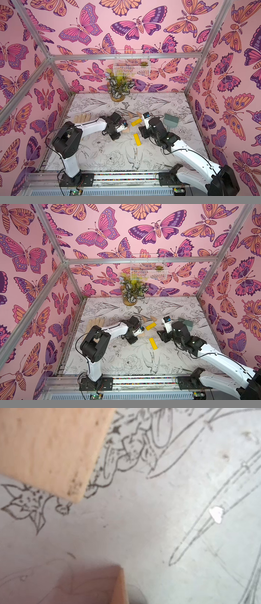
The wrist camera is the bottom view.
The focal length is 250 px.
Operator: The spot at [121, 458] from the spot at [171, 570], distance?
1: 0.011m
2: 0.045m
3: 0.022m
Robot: 2
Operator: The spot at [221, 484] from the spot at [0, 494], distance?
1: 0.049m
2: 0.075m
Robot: 2
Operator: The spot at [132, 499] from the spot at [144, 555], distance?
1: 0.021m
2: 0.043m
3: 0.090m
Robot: 1
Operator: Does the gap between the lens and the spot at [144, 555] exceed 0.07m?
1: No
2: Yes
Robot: 2
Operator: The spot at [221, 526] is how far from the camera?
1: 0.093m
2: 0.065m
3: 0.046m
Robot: 1
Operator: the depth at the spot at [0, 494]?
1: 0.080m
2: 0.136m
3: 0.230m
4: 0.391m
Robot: 1
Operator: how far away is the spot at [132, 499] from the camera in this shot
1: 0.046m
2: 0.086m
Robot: 2
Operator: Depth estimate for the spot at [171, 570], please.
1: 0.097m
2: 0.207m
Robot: 1
